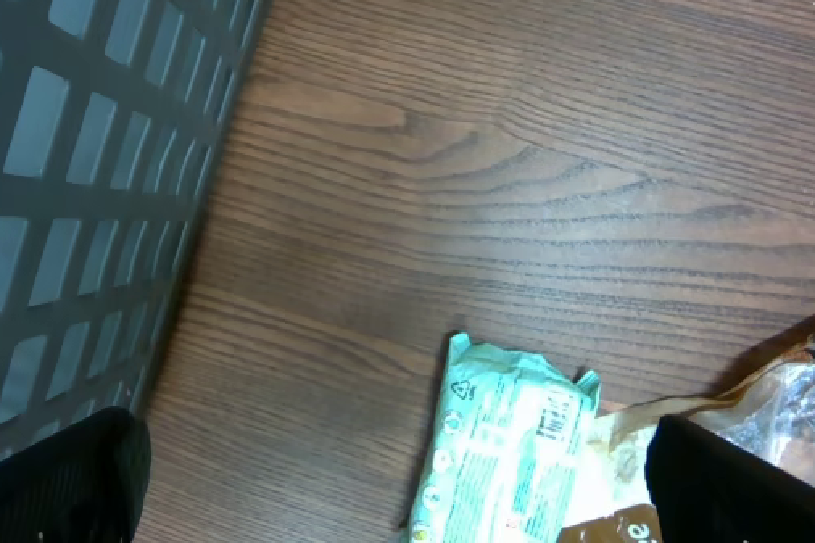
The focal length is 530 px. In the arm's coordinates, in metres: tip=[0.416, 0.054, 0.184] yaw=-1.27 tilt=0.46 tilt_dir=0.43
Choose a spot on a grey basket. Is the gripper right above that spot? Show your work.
Grey basket: pixel (60, 68)
Going straight down, the gripper lands at: (410, 317)
Error right in the image ≈ -0.084 m
Error up in the image ≈ 0.080 m
Image right, in the arm's axes = (cos(yaw), sin(yaw)) = (cos(-1.27), sin(-1.27)) = (0.296, -0.955)
Image up, in the arm's axes = (-sin(yaw), cos(yaw)) = (0.955, 0.296)
Move = error right · image right + error up · image up = -0.084 · (0.296, -0.955) + 0.080 · (0.955, 0.296) = (0.052, 0.104) m
New position = tip + move = (0.416, 0.054) + (0.052, 0.104) = (0.468, 0.158) m
Distance to move = √(0.052² + 0.104²) = 0.116 m
Lined up (within 0.02 m)? 0.116 ≥ 0.02, so no
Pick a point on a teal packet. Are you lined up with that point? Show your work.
Teal packet: pixel (514, 414)
Going straight down, the gripper lands at: (410, 317)
Error right in the image ≈ 0.052 m
Error up in the image ≈ -0.045 m
Image right, in the arm's axes = (cos(yaw), sin(yaw)) = (cos(-1.27), sin(-1.27)) = (0.296, -0.955)
Image up, in the arm's axes = (-sin(yaw), cos(yaw)) = (0.955, 0.296)
Move = error right · image right + error up · image up = 0.052 · (0.296, -0.955) + (-0.045) · (0.955, 0.296) = (-0.028, -0.063) m
New position = tip + move = (0.416, 0.054) + (-0.028, -0.063) = (0.388, -0.009) m
Distance to move = √((-0.028)² + (-0.063)²) = 0.069 m
Lined up (within 0.02 m)? 0.069 ≥ 0.02, so no
